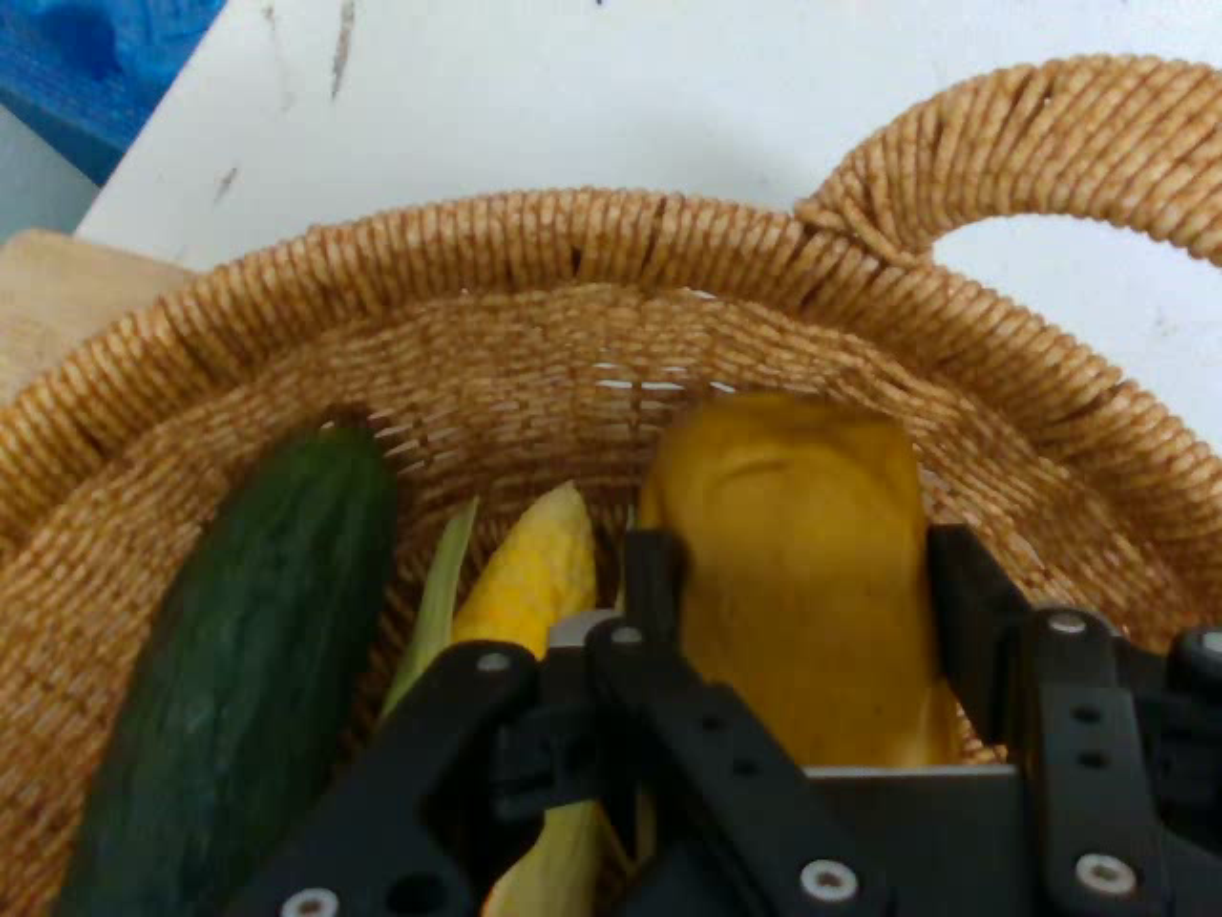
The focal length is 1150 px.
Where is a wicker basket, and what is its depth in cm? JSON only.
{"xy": [524, 335], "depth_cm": 22.3}
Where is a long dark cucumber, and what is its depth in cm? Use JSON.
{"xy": [252, 658], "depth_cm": 21.2}
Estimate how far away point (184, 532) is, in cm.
22.7
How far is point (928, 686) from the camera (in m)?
0.179
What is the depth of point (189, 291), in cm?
20.6
